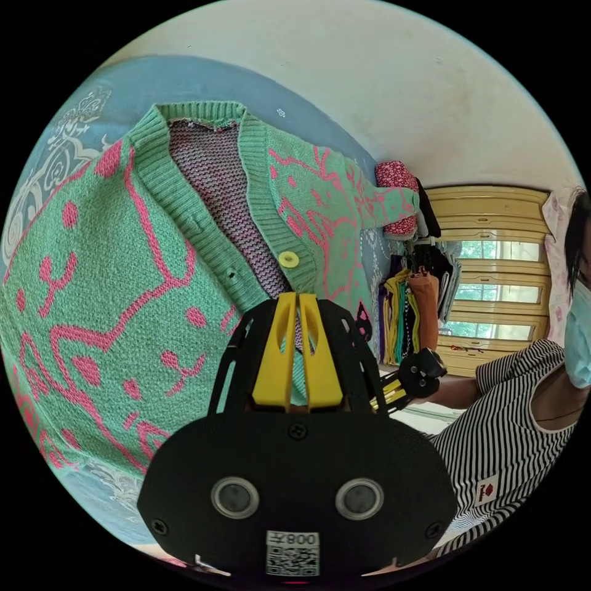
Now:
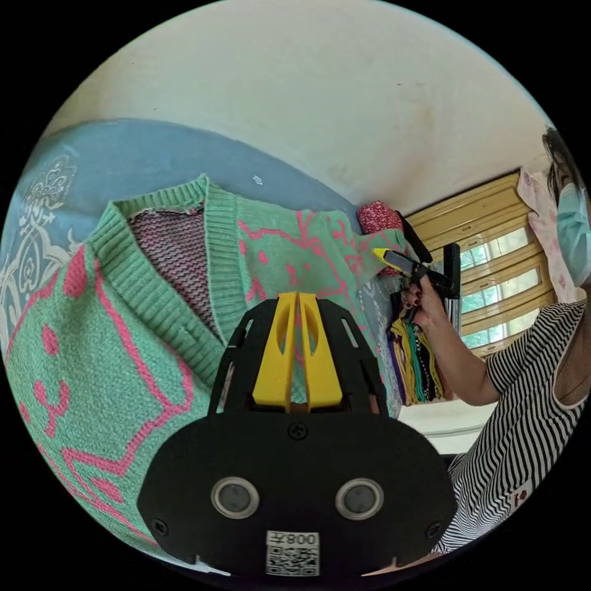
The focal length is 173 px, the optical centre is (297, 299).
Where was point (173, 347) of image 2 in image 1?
[182, 231]
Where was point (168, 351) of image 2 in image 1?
[178, 230]
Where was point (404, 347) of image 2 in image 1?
[393, 305]
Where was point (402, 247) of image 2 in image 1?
[414, 210]
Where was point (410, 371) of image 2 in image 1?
[393, 330]
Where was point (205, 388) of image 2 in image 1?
[206, 267]
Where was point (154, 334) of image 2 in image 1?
[168, 215]
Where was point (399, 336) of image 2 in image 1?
[390, 293]
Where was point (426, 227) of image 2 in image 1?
[442, 204]
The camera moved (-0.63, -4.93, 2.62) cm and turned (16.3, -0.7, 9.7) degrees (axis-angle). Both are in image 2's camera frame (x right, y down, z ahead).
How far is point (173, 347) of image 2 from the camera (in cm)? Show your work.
In image 1: (182, 231)
Lens distortion: too large to triangulate
Estimated depth ~ 12.5 cm
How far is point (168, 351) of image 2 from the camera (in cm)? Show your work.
In image 1: (178, 230)
Lens distortion: too large to triangulate
Estimated depth ~ 11.7 cm
